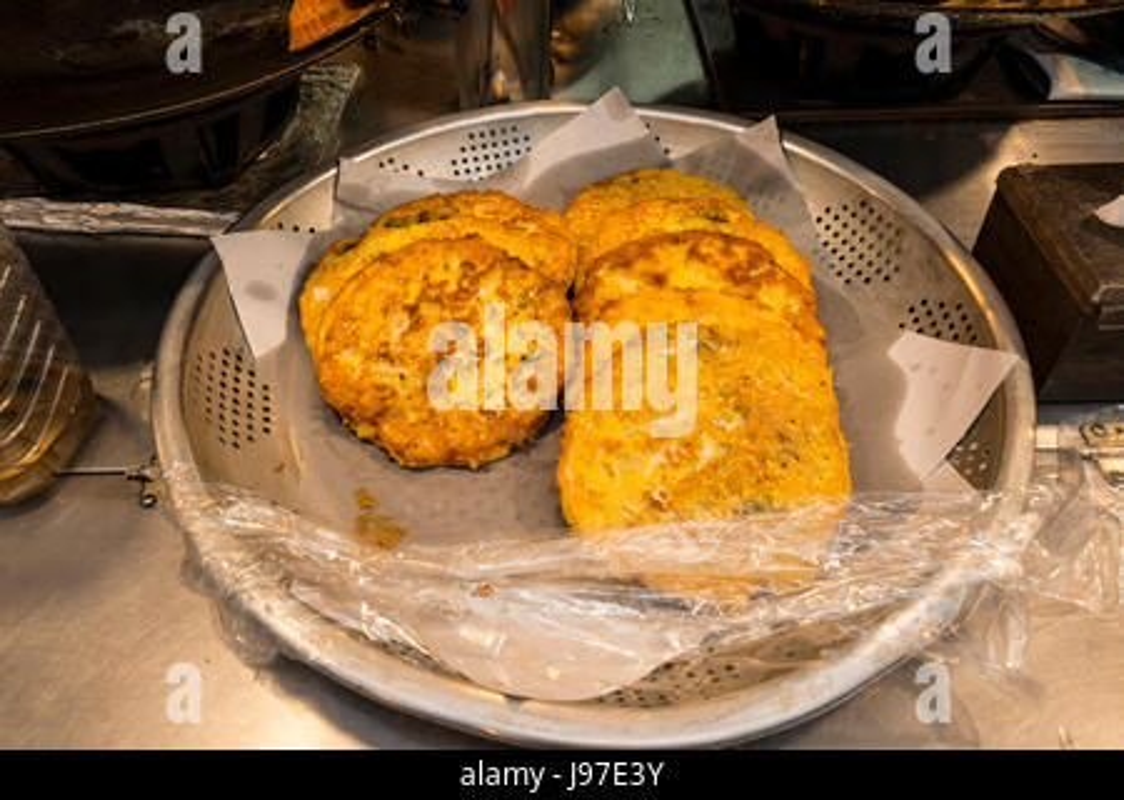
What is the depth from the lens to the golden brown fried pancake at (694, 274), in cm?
40.1
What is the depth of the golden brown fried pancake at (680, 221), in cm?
43.0
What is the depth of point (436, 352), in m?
0.395
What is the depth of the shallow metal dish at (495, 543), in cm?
39.5
